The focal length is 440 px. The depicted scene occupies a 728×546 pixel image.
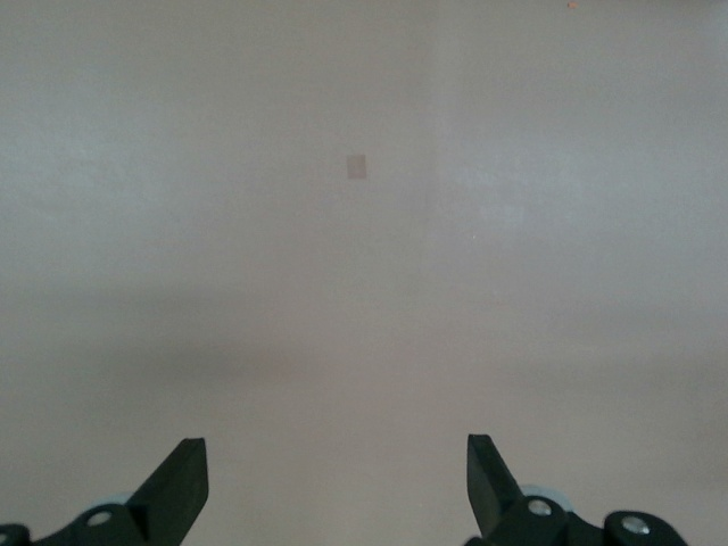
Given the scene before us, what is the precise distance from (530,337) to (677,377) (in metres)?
0.224

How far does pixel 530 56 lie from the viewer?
56.0cm

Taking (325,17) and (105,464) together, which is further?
(105,464)

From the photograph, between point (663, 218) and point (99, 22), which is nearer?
point (99, 22)

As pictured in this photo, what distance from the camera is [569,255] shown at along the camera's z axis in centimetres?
59.0

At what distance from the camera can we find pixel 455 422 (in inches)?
23.90

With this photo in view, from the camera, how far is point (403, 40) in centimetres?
55.0

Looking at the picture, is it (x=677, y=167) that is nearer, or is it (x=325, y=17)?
(x=325, y=17)

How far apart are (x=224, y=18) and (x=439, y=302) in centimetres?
44.6

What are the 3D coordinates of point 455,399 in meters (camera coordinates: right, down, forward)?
(0.121, 0.167, 0.604)

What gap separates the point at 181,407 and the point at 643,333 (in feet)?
2.096

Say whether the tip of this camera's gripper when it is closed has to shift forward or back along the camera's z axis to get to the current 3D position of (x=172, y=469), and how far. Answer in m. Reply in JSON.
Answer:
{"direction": "back", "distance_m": 0.036}

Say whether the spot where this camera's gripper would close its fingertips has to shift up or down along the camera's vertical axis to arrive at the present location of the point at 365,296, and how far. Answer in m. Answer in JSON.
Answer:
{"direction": "up", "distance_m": 0.038}

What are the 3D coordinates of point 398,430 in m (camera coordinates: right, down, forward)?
(0.043, 0.209, 0.604)

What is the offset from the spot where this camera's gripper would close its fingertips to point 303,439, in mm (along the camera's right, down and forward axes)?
(-77, 158, 434)

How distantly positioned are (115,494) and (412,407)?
41.9cm

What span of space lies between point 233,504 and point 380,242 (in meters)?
0.412

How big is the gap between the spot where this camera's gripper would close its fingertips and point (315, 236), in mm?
426

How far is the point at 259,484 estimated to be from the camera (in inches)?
23.71

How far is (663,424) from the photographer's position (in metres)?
0.624

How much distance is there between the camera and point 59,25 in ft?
1.729

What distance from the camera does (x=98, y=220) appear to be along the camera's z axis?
0.554 meters

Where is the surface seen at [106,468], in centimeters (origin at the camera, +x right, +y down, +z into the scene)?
(-35.2, 25.6, 58.8)

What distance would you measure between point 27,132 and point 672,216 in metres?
0.839

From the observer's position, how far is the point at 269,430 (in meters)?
0.595
